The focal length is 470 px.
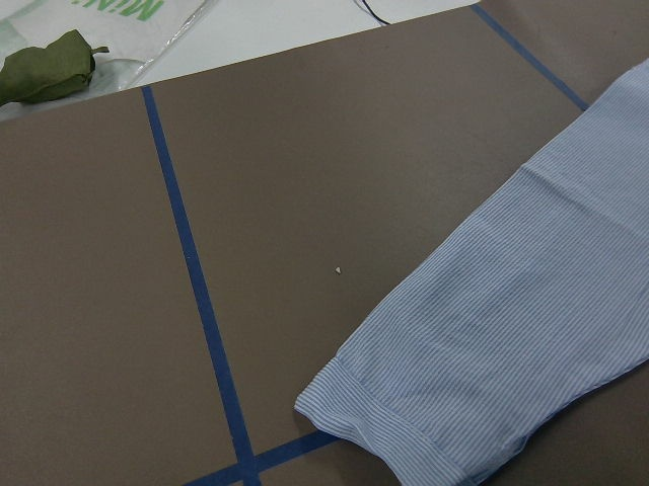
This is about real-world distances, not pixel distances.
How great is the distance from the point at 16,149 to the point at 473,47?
48.4cm

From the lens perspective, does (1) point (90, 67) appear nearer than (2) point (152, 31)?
Yes

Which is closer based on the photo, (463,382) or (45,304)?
(463,382)

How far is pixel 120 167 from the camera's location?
0.43 metres

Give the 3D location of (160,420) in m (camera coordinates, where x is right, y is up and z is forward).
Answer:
(-0.105, -0.112, 0.302)

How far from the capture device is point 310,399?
0.30 metres

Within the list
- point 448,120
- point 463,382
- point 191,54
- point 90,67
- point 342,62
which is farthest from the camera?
point 191,54

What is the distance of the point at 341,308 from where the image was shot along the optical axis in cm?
34.6

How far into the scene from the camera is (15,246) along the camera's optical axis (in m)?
0.38

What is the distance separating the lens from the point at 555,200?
1.302ft

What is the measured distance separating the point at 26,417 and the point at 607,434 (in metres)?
0.37

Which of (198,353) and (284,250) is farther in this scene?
(284,250)

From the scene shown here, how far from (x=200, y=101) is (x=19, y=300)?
0.823ft

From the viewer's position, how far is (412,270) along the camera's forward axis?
0.36 m

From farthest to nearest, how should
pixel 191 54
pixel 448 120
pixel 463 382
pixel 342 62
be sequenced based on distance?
pixel 191 54 → pixel 342 62 → pixel 448 120 → pixel 463 382

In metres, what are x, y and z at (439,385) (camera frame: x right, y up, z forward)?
(0.074, -0.091, 0.306)

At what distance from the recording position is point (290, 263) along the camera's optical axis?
14.50 inches

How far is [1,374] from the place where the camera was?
1.053 ft

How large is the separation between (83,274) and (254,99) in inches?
9.36

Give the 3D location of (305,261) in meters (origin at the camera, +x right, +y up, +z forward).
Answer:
(-0.015, -0.012, 0.369)

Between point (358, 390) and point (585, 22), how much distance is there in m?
0.52

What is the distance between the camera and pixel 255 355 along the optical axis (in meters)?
0.33

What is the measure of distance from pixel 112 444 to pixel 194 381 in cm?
6.1
